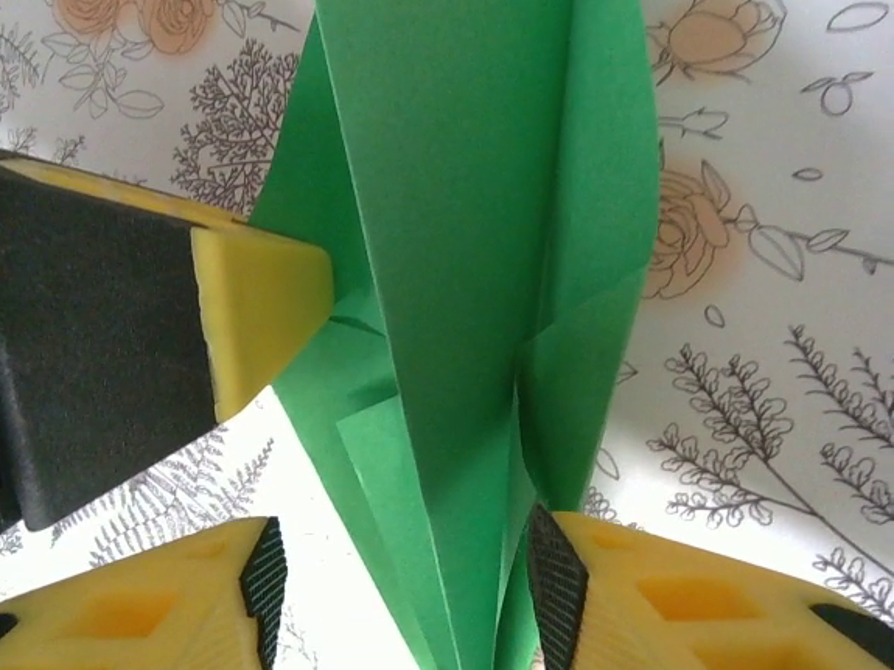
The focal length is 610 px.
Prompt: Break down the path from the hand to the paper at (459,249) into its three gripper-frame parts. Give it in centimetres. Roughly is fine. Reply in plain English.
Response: Approximately 1 centimetre right, 4 centimetres up and 3 centimetres forward.

